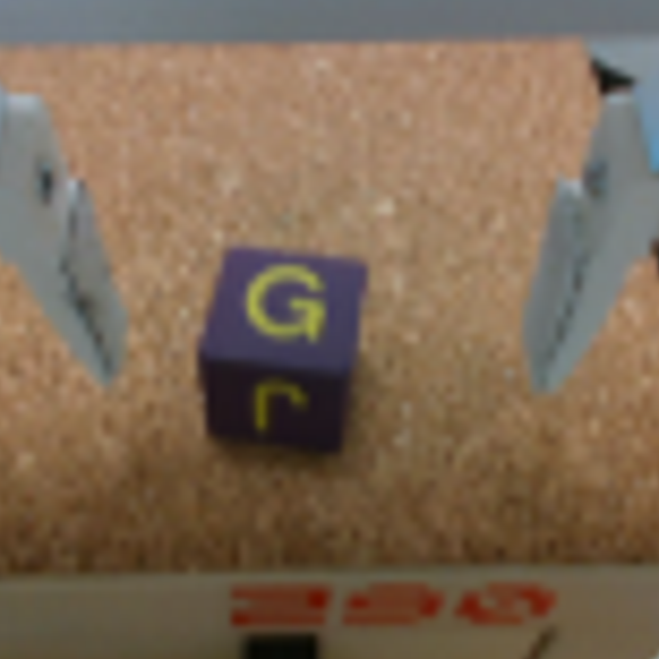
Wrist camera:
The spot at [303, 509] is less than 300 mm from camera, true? Yes
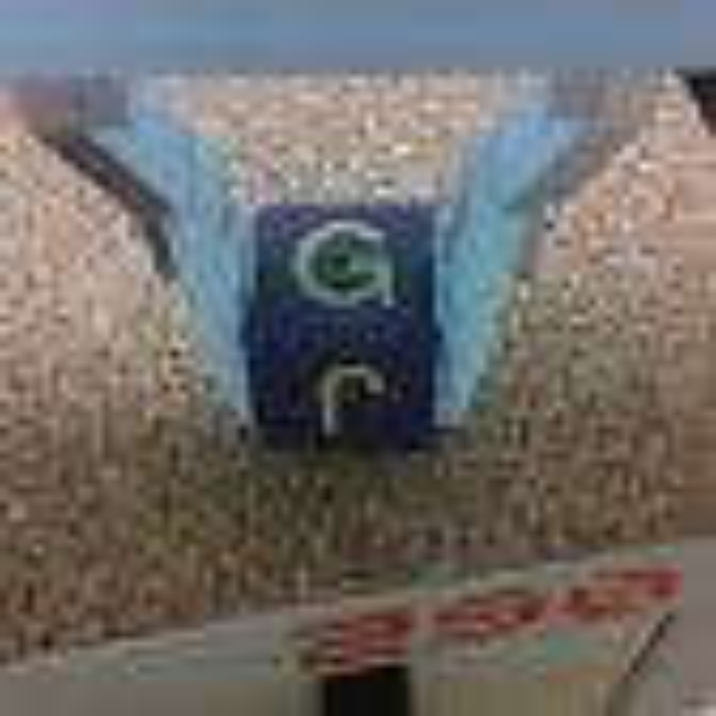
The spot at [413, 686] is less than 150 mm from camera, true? No
